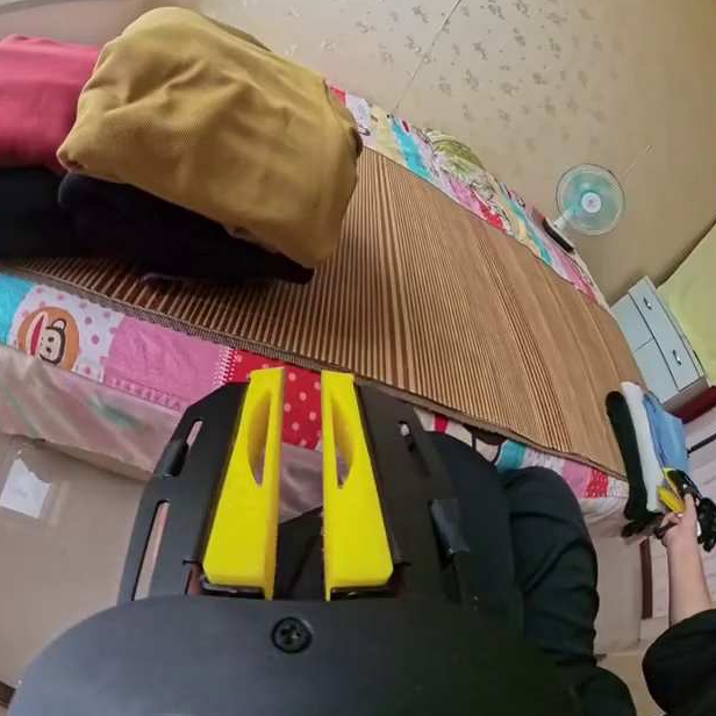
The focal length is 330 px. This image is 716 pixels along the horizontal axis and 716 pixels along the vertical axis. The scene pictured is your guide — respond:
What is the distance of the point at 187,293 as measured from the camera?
1.088 ft

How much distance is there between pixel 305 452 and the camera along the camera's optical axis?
13.78 inches

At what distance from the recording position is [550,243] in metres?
1.434

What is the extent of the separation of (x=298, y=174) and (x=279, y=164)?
0.060ft

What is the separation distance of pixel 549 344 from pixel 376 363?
0.553 metres

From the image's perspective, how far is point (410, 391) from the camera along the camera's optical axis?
15.62 inches

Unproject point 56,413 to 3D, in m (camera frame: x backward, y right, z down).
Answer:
(-0.294, -0.376, 0.065)

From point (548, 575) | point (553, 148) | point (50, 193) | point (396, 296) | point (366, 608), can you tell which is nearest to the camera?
point (366, 608)

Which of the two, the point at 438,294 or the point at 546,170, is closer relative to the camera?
the point at 438,294

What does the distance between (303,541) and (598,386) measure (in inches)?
33.59

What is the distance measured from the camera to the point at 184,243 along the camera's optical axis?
0.259m

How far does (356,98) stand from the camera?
1.343 meters

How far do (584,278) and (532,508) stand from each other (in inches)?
59.01

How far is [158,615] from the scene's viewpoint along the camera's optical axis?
0.129ft

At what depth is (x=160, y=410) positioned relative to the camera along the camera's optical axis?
28.5 centimetres

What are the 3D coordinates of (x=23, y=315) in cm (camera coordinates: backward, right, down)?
(-21.6, -33.0, -5.0)

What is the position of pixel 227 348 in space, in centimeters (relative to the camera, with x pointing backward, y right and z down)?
(-31.8, -13.3, -1.1)

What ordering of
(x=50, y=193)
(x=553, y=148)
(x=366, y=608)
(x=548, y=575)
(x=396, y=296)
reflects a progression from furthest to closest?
1. (x=553, y=148)
2. (x=396, y=296)
3. (x=548, y=575)
4. (x=50, y=193)
5. (x=366, y=608)

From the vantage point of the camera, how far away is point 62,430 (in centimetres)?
33.3

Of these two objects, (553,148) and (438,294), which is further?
(553,148)

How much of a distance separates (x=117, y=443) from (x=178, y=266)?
0.261 metres

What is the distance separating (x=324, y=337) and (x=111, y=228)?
25.4 cm

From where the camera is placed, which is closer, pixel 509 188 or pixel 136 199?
pixel 136 199
